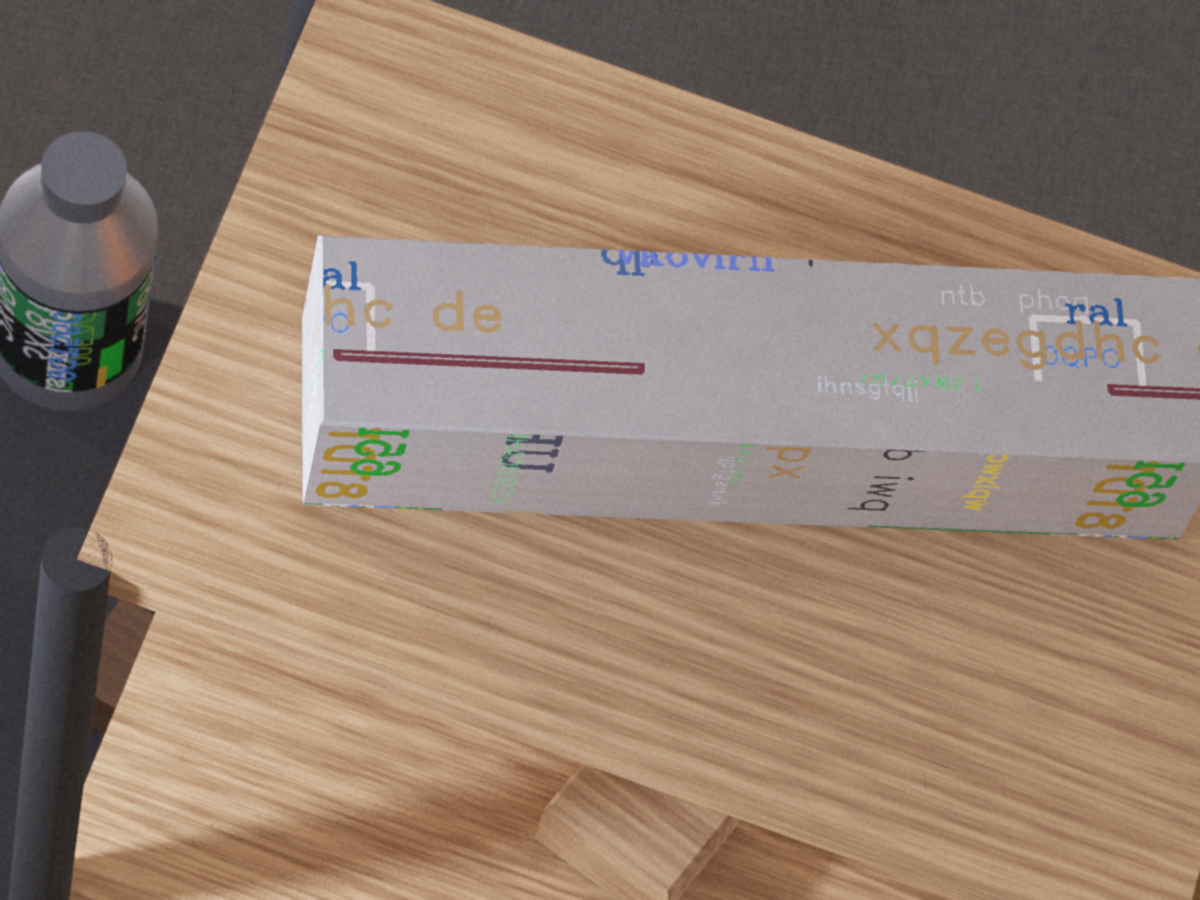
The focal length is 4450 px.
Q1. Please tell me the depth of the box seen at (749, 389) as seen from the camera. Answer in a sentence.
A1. The box seen at (749, 389) appears at a camera distance of 0.98 m.

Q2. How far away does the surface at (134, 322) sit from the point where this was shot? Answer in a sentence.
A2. The estimated depth of the surface at (134, 322) from the camera is 1.63 m.

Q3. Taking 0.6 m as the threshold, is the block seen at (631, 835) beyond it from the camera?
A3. Yep.

